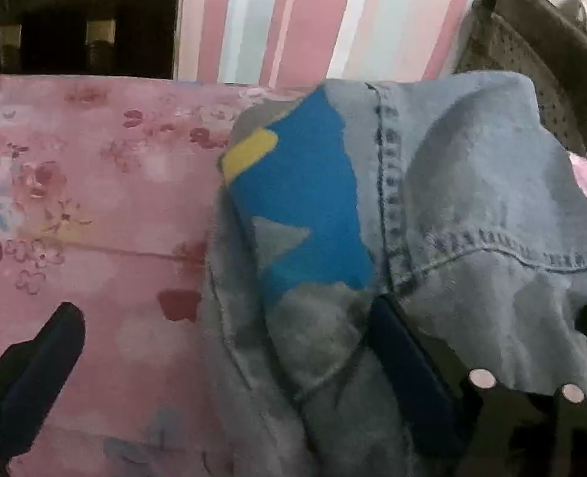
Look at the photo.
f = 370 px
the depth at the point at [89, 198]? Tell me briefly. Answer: About 17 centimeters.
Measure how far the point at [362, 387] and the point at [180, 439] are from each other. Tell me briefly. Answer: 7 centimeters
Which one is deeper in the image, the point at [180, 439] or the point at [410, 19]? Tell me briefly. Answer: That would be the point at [410, 19].
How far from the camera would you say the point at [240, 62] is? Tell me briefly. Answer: That's 73 centimeters.
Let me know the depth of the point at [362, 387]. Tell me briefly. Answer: 10 centimeters.
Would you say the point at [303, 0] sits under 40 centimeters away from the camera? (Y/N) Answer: N
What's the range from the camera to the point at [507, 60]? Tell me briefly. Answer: The camera is 65 centimeters from the point at [507, 60].
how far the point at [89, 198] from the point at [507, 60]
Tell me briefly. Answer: Estimated: 83 centimeters.
